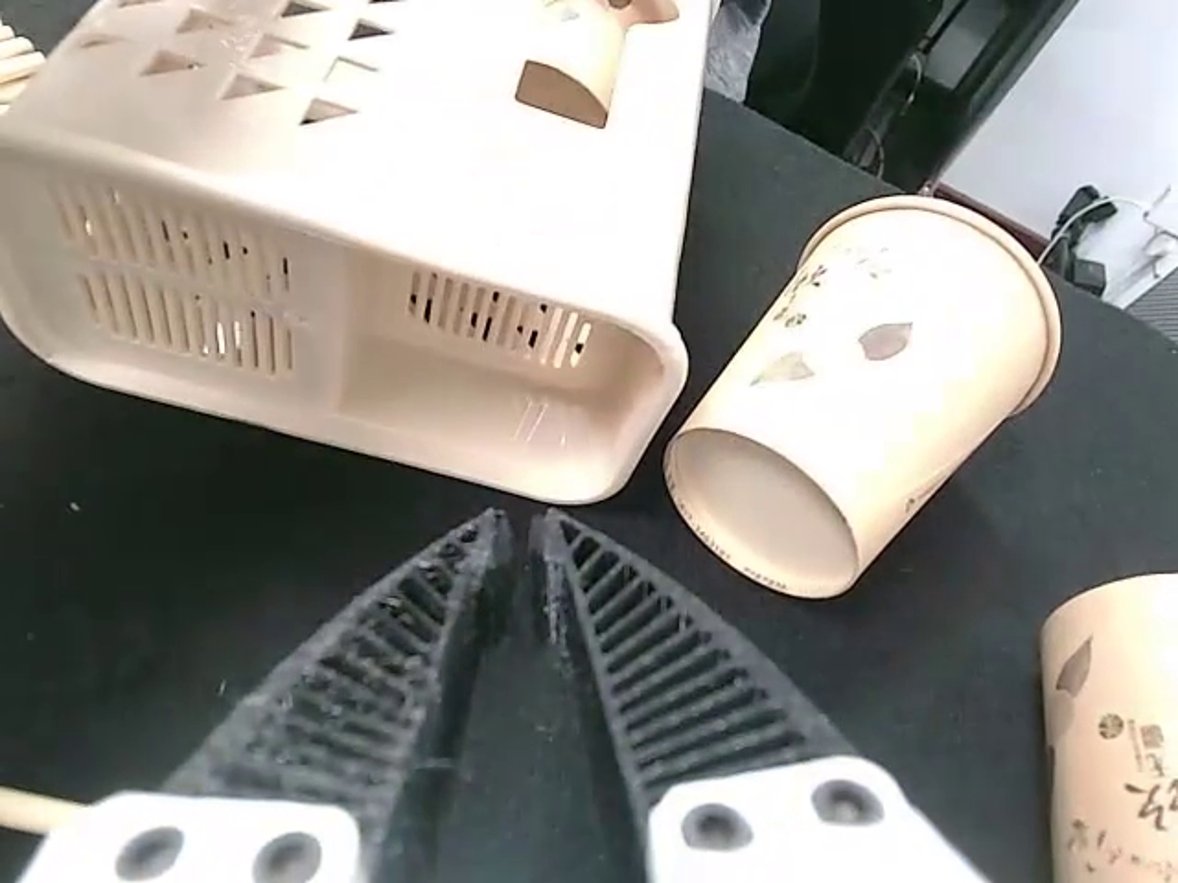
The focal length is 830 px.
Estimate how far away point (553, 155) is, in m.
0.178
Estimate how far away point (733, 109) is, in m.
0.358
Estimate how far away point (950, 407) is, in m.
0.193
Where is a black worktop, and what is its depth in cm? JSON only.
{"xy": [164, 534], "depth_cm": 18.7}
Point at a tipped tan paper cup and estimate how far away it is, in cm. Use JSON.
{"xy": [867, 422], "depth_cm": 18.7}
